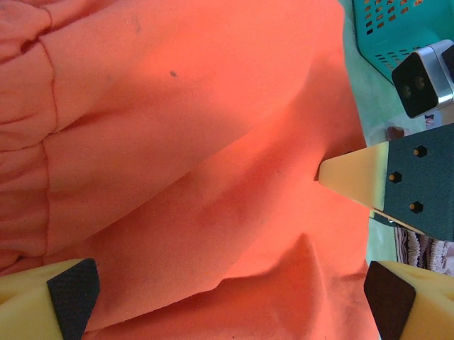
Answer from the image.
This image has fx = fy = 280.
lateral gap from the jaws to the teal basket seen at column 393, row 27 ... 183 mm to the right
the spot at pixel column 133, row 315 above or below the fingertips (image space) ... below
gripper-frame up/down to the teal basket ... 60 mm up
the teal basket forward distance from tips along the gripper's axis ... 288 mm
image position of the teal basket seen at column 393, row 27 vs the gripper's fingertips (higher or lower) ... higher
